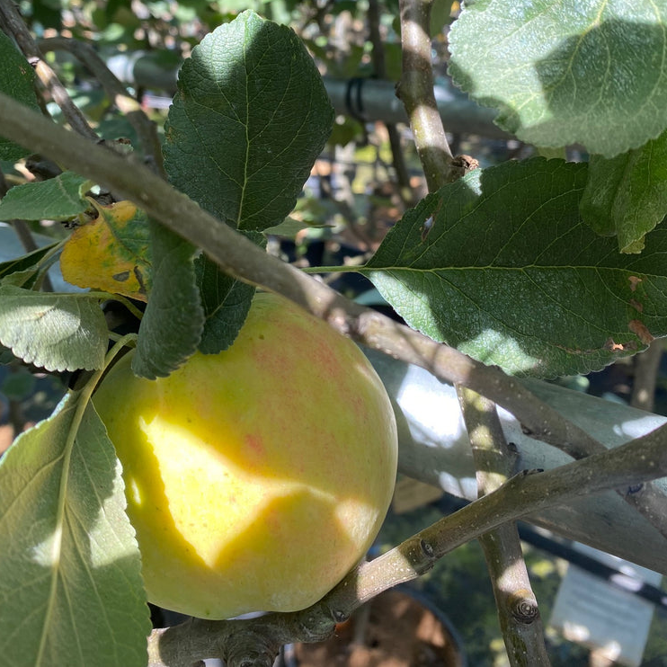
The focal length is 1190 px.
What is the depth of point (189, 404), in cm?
30.2
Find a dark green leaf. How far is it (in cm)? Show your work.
Location: (245, 122)
Edges: (232, 225), (260, 17)
Size in pixels = √((260 − 232)² + (225 − 17)²) = 210 px
Physical size ≈ 5.5 cm
Depth = focal length × physical size ÷ size in pixels = 1190 × 5.5 ÷ 210 = 31.2 cm
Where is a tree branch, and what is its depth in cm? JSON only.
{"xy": [417, 40], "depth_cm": 38.4}
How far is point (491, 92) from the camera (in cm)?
25.1
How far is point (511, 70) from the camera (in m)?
0.253
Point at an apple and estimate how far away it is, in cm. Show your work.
Location: (253, 466)
Edges: (179, 610), (327, 326)
Size in pixels = √((327 − 179)² + (610 − 326)²) = 320 px
Physical size ≈ 8.3 cm
Depth = focal length × physical size ÷ size in pixels = 1190 × 8.3 ÷ 320 = 30.9 cm
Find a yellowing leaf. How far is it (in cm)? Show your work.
Location: (111, 252)
Edges: (86, 287), (140, 210)
Size in pixels = √((140 − 86)² + (287 − 210)²) = 94 px
Physical size ≈ 2.4 cm
Depth = focal length × physical size ÷ size in pixels = 1190 × 2.4 ÷ 94 = 30.4 cm
